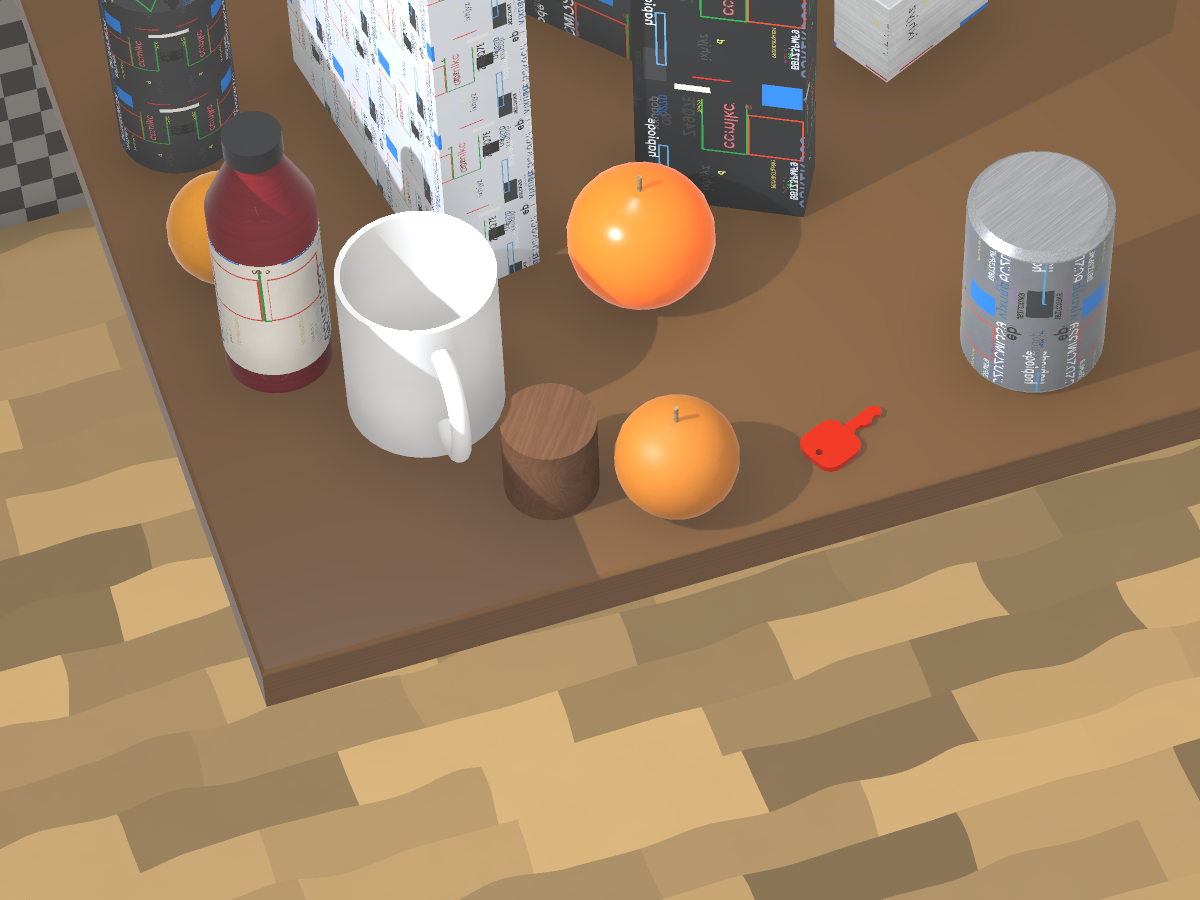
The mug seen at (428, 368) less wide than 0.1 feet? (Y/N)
N.

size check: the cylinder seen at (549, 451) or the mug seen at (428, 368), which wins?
The mug.

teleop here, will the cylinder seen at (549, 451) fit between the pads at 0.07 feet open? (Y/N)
N.

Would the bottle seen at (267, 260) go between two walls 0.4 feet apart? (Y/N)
Y.

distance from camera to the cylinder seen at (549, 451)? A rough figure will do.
7 feet.

